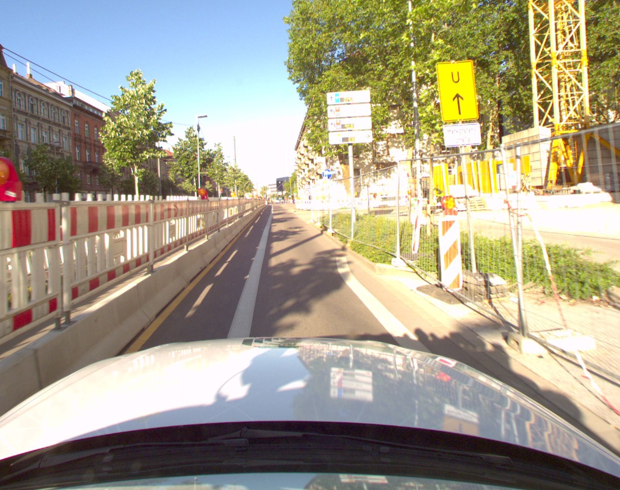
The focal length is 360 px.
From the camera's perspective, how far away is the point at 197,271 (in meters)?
7.41

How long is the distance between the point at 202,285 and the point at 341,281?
102 inches

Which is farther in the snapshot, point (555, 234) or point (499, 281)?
point (555, 234)

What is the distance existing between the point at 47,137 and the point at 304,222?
41333 mm

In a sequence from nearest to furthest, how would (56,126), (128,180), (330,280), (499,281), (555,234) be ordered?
1. (499,281)
2. (330,280)
3. (555,234)
4. (56,126)
5. (128,180)

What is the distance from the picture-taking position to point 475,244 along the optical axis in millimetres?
7351

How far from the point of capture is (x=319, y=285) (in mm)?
6679

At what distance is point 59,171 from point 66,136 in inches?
1295

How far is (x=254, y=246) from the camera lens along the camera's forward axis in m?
11.8

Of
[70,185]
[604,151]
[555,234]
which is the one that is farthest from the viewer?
[70,185]

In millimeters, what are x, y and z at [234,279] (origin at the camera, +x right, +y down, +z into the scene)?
(-1496, 644, 7031)

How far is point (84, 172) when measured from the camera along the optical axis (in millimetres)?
51481

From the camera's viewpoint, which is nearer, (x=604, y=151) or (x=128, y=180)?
(x=604, y=151)

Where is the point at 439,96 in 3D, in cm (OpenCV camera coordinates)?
(193, -224, 558)

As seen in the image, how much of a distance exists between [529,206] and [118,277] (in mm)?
23057

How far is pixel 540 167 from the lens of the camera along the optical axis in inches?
933

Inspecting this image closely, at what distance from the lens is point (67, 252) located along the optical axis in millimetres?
2911

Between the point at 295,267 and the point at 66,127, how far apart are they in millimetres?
53798

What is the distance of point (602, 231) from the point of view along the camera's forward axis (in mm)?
12353

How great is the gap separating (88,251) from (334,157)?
39.0m

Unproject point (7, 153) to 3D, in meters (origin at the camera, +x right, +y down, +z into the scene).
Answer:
(-33.44, -9.71, 35.68)

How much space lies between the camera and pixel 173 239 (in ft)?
20.9

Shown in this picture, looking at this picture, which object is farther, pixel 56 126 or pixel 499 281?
pixel 56 126
